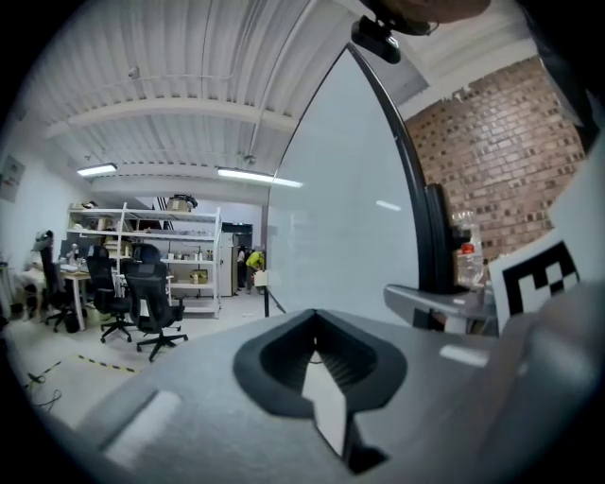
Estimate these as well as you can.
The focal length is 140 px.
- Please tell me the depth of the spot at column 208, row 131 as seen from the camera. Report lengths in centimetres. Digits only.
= 126.4
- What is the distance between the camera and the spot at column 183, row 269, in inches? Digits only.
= 82.3
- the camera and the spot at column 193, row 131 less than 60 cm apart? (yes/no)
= No.
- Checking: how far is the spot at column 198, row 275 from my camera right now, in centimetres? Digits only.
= 171.0
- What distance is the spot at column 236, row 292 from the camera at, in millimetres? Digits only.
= 2996
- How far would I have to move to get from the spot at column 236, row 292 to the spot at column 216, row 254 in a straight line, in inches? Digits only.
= 63.3
